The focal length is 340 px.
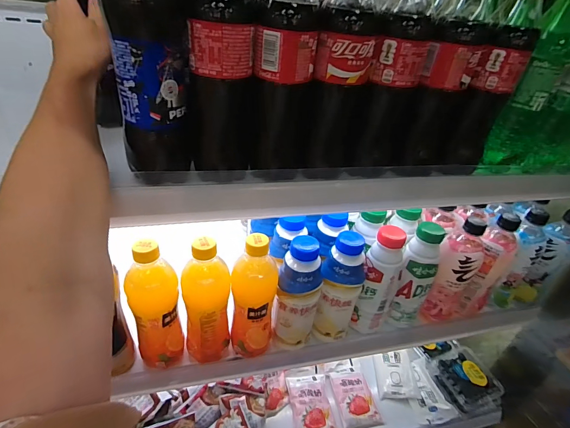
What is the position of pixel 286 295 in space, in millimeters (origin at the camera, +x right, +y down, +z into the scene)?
(2, 114, 467)

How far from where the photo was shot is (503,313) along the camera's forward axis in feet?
2.09

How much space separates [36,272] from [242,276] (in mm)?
246

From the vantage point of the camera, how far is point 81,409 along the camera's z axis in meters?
0.18

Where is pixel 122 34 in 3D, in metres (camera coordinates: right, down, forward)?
(-0.140, -0.154, 0.295)

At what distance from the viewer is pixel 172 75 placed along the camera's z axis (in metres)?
0.31

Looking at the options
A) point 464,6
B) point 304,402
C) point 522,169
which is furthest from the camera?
point 304,402

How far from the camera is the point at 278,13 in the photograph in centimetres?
31.2

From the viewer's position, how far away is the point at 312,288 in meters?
0.46

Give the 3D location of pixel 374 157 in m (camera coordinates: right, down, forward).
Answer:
(0.114, -0.072, 0.430)

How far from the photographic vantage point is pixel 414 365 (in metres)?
0.80

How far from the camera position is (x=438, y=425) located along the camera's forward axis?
70.0 centimetres

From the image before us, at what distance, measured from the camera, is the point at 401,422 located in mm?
712

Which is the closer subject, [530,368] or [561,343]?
[530,368]

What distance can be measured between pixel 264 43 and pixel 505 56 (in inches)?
10.53

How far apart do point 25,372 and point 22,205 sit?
113mm

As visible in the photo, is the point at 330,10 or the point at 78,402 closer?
the point at 78,402

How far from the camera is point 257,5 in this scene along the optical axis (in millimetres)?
308

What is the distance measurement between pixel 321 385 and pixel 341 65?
659 millimetres

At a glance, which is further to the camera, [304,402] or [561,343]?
[561,343]

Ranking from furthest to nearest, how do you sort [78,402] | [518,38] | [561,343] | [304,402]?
[561,343]
[304,402]
[518,38]
[78,402]

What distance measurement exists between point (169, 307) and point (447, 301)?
1.437ft

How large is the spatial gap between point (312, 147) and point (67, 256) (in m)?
0.27
